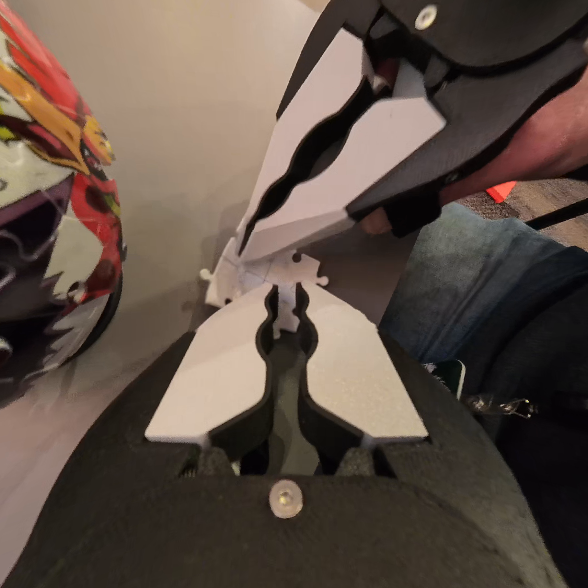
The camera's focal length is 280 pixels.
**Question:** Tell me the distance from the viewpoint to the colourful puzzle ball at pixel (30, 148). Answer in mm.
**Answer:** around 52 mm

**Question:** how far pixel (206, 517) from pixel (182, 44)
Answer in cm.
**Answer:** around 24.8 cm

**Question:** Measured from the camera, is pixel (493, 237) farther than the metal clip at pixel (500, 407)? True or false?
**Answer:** true

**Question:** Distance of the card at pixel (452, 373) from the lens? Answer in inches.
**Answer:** around 7.6 in

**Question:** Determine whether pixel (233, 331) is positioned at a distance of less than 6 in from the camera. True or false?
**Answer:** true

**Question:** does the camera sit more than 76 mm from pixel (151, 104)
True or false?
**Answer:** true

